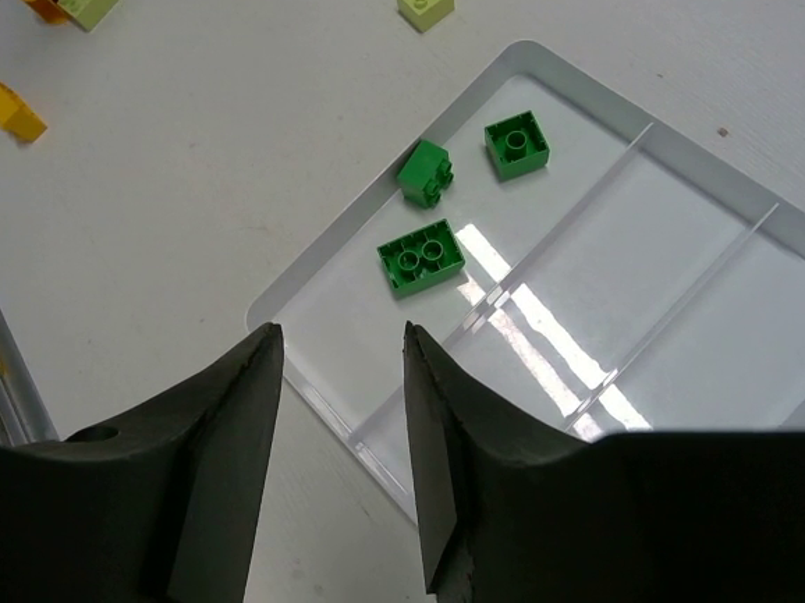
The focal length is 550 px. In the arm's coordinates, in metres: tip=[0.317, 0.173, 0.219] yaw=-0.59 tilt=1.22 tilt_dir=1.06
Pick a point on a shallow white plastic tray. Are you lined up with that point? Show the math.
Shallow white plastic tray: pixel (630, 293)
Where the gripper would land if lowered vertically: (423, 408)
Offset right in the picture ~ 0.128 m
Offset up in the picture ~ 0.065 m
Picture right, in the arm's axes = (cos(yaw), sin(yaw)) = (cos(-0.59), sin(-0.59)) = (0.831, -0.556)
Picture up, in the arm's axes = (-sin(yaw), cos(yaw)) = (0.556, 0.831)
Move = offset right * picture right + offset up * picture up = 0.128 * (0.831, -0.556) + 0.065 * (0.556, 0.831) = (0.143, -0.017) m
Target = tip + move = (0.317, 0.173) + (0.143, -0.017) = (0.460, 0.156) m
Distance to move = sqrt(0.143**2 + (-0.017)**2) = 0.144 m
Lined up (within 0.02 m)? 0.144 >= 0.02, so no
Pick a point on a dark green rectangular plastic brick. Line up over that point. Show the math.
Dark green rectangular plastic brick: pixel (422, 258)
Where the gripper would land if lowered vertically: (423, 408)
Offset right in the picture ~ 0.005 m
Offset up in the picture ~ 0.088 m
Picture right, in the arm's axes = (cos(yaw), sin(yaw)) = (cos(-0.59), sin(-0.59)) = (0.831, -0.556)
Picture up, in the arm's axes = (-sin(yaw), cos(yaw)) = (0.556, 0.831)
Move = offset right * picture right + offset up * picture up = 0.005 * (0.831, -0.556) + 0.088 * (0.556, 0.831) = (0.053, 0.070) m
Target = tip + move = (0.317, 0.173) + (0.053, 0.070) = (0.370, 0.243) m
Distance to move = sqrt(0.053**2 + 0.070**2) = 0.088 m
Lined up before moving (within 0.02 m)? 0.088 >= 0.02, so no
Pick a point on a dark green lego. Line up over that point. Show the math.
Dark green lego: pixel (514, 139)
Where the gripper would land if lowered vertically: (423, 408)
Offset right in the picture ~ 0.067 m
Offset up in the picture ~ 0.168 m
Picture right, in the arm's axes = (cos(yaw), sin(yaw)) = (cos(-0.59), sin(-0.59)) = (0.831, -0.556)
Picture up, in the arm's axes = (-sin(yaw), cos(yaw)) = (0.556, 0.831)
Move = offset right * picture right + offset up * picture up = 0.067 * (0.831, -0.556) + 0.168 * (0.556, 0.831) = (0.149, 0.102) m
Target = tip + move = (0.317, 0.173) + (0.149, 0.102) = (0.466, 0.275) m
Distance to move = sqrt(0.149**2 + 0.102**2) = 0.181 m
Lined up before moving (within 0.02 m)? 0.181 >= 0.02, so no
